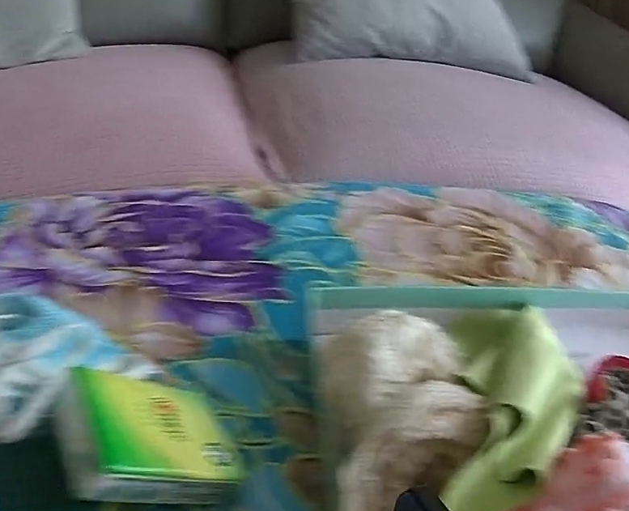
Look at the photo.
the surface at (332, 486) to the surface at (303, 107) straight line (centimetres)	45.7
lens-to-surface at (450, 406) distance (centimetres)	16.9
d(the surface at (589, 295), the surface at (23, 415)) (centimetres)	30.0
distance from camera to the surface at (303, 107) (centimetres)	55.8
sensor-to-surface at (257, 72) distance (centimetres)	71.8
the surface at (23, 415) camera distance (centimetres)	14.0
